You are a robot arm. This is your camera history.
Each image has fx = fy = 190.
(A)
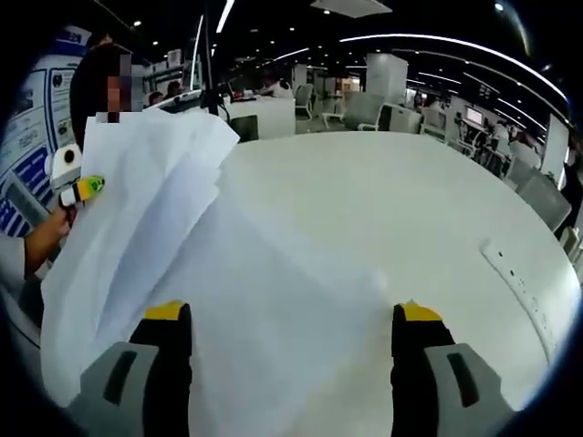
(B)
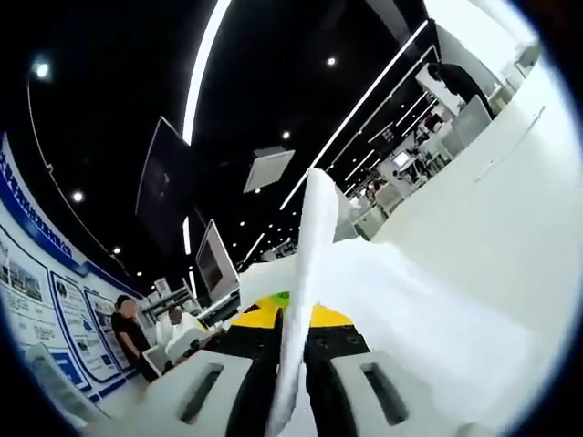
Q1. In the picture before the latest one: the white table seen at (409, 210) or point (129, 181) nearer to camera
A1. Point (129, 181).

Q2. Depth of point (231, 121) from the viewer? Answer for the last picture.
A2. 245.7 cm.

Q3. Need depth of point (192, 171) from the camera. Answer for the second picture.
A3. 59.2 cm.

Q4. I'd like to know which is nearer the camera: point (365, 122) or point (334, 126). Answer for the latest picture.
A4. Point (334, 126).

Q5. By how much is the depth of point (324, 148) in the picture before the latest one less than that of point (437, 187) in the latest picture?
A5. 14.6 cm.

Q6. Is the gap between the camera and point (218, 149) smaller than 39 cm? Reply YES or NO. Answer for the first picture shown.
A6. YES.

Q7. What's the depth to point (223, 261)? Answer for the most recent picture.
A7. 59.8 cm.

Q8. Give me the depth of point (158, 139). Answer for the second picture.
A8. 59.8 cm.

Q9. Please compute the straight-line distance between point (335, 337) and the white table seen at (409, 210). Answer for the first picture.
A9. 18.4 cm.

